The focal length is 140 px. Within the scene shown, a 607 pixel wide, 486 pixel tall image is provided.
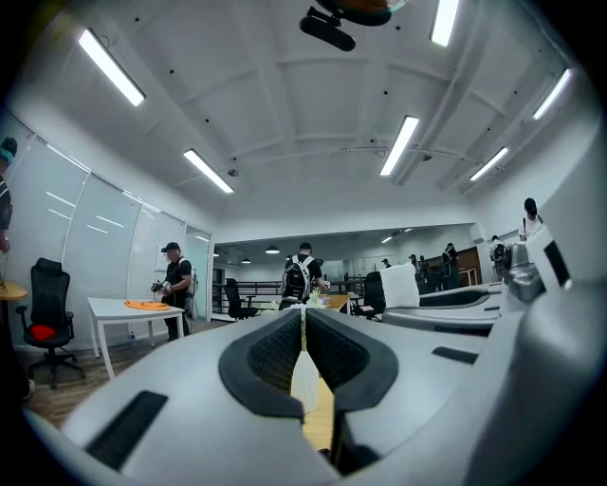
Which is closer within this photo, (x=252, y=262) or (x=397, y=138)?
(x=397, y=138)

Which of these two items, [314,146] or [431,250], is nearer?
[314,146]

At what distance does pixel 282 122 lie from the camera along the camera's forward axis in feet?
7.313

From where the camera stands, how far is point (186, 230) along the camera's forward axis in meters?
2.873

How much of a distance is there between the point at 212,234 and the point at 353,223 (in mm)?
3926

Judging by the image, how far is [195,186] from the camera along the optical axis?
3116 mm

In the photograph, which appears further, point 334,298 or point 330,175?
point 330,175

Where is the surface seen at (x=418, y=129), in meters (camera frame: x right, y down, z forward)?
(2.341, -2.253, 1.971)

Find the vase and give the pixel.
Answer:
(306,382)

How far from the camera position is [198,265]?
3.260 meters

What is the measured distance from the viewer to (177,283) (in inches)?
67.47

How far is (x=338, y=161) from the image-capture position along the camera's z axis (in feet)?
10.527

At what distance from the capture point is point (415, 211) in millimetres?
3376

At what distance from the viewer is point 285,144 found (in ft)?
8.892

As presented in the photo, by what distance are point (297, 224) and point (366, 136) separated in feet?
8.476

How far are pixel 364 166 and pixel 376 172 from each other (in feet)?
1.439

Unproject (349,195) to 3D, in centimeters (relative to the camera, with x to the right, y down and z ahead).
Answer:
(128.5, -126.3, 371.7)

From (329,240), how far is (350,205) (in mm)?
1999
